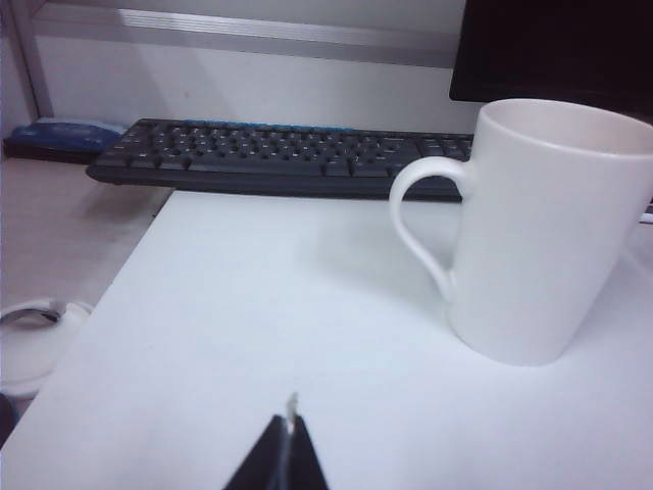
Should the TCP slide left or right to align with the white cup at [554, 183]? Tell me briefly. Right, no doubt.
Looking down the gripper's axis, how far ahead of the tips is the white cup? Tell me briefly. Something like 11.8 cm.
